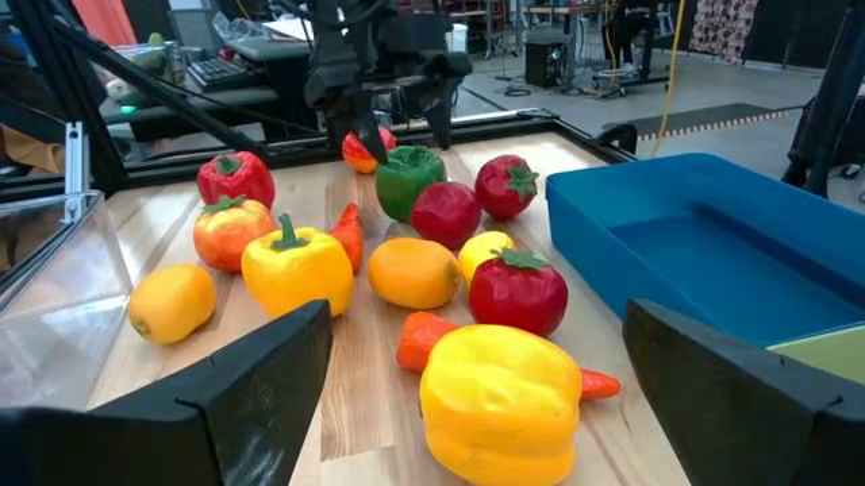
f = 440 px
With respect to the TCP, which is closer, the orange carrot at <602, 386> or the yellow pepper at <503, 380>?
the yellow pepper
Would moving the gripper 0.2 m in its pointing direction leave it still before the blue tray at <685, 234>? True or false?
true
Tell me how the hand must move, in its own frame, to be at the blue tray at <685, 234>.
right: 0.236 m, down: 0.085 m and forward: 0.320 m
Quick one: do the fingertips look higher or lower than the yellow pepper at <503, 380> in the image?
higher
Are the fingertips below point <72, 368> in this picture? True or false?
false
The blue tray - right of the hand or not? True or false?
true
